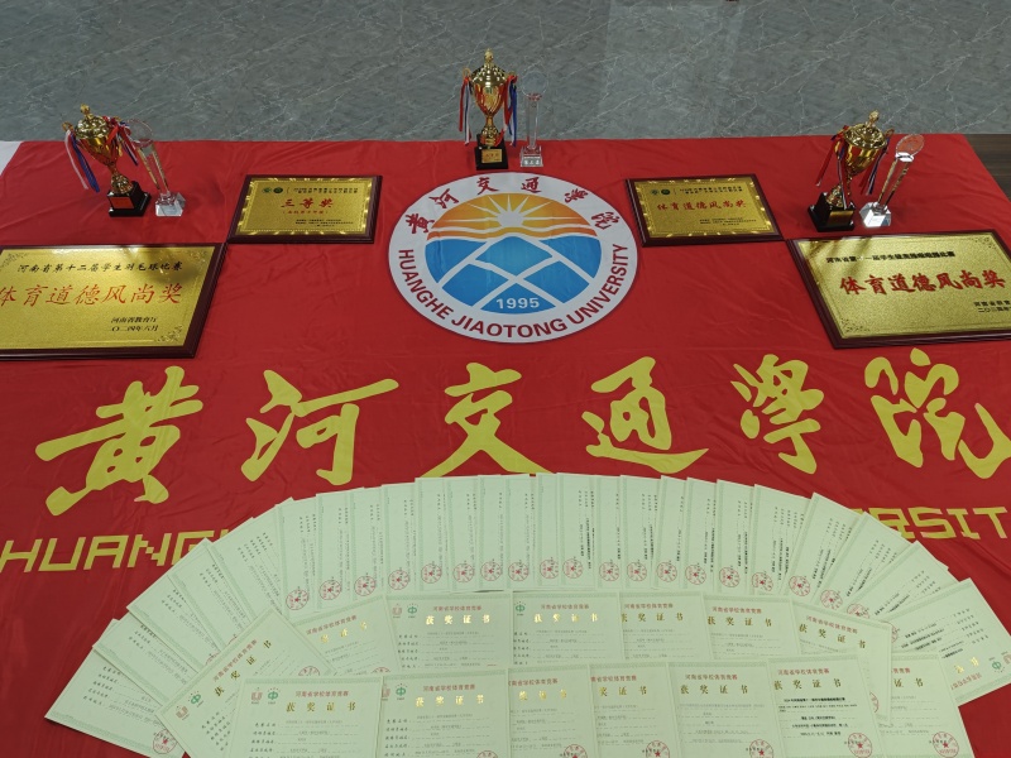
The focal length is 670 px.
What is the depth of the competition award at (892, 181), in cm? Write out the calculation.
Endpoints: (911, 134), (870, 229)
Physical size ≈ 29.7 cm
Size in pixels = √((911 - 870)² + (229 - 134)²) = 103 px
Depth = focal length × physical size / size in pixels = 670 × 29.7 / 103 = 193.2 cm
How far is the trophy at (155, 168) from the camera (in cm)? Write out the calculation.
Endpoints: (140, 120), (173, 217)
Physical size ≈ 32.0 cm
Size in pixels = √((173 - 140)² + (217 - 120)²) = 102 px
Depth = focal length × physical size / size in pixels = 670 × 32.0 / 102 = 210.2 cm
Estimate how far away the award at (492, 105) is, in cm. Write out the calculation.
Endpoints: (487, 49), (487, 169)
Physical size ≈ 36.9 cm
Size in pixels = 169 - 49 = 120 px
Depth = focal length × physical size / size in pixels = 670 × 36.9 / 120 = 206.0 cm
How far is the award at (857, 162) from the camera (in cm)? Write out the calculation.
Endpoints: (874, 110), (832, 231)
Physical size ≈ 40.0 cm
Size in pixels = √((874 - 832)² + (231 - 110)²) = 128 px
Depth = focal length × physical size / size in pixels = 670 × 40.0 / 128 = 209.4 cm
